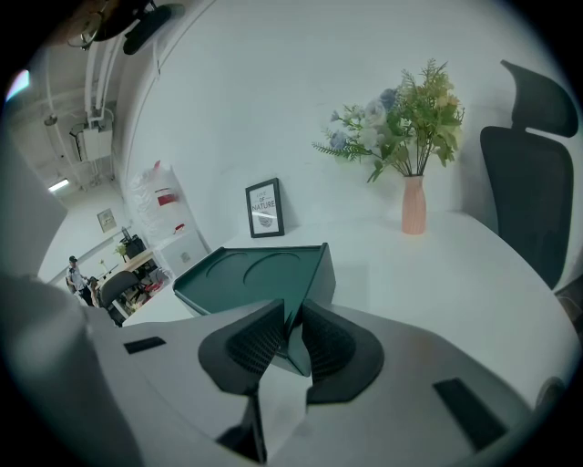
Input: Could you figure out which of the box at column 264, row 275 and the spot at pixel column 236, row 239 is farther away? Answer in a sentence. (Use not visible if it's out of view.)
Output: When the box at column 264, row 275 and the spot at pixel column 236, row 239 are compared by camera distance, the farther is the spot at pixel column 236, row 239.
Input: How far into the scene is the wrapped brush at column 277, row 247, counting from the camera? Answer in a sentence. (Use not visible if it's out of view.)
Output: not visible
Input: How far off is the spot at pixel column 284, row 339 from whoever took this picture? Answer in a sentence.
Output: The z-distance from the camera to the spot at pixel column 284, row 339 is 3.7in.
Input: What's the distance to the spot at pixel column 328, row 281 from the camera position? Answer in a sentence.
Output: The depth at the spot at pixel column 328, row 281 is 6.4in.
